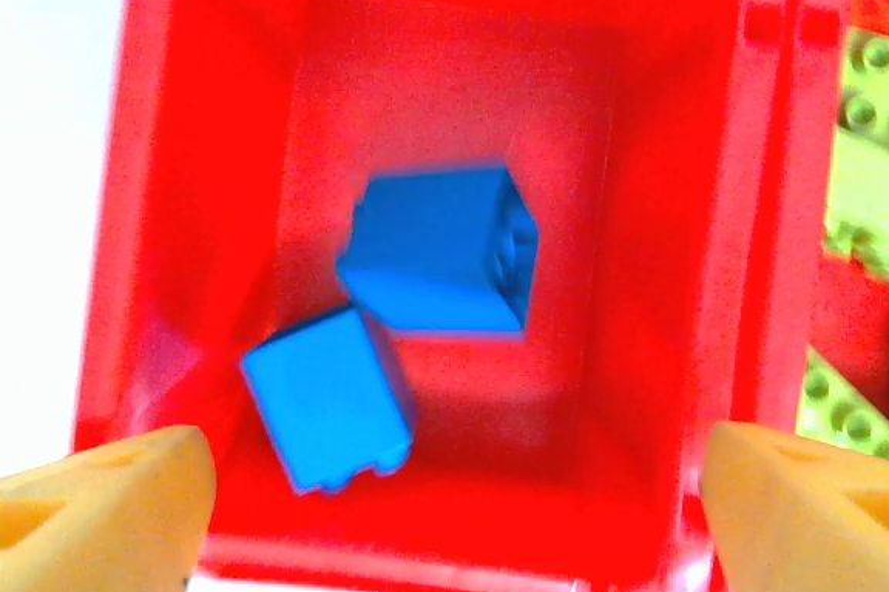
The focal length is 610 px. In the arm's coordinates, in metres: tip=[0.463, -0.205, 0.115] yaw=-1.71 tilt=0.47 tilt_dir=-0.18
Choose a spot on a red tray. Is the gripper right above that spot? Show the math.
Red tray: pixel (184, 171)
Going straight down, the gripper lands at: (448, 354)
Gap right in the picture ≈ -0.053 m
Gap up in the picture ≈ 0.049 m
Picture right, in the arm's axes = (cos(yaw), sin(yaw)) = (cos(-1.71), sin(-1.71)) = (-0.139, -0.990)
Picture up, in the arm's axes = (-sin(yaw), cos(yaw)) = (0.990, -0.139)
Move = gap right × picture right + gap up × picture up = -0.053 × (-0.139, -0.990) + 0.049 × (0.990, -0.139) = (0.056, 0.046) m
Target = tip + move = (0.463, -0.205) + (0.056, 0.046) = (0.519, -0.159) m
Distance to move = √(0.056² + 0.046²) = 0.072 m
Lined up (within 0.02 m)? 0.072 ≥ 0.02, so no
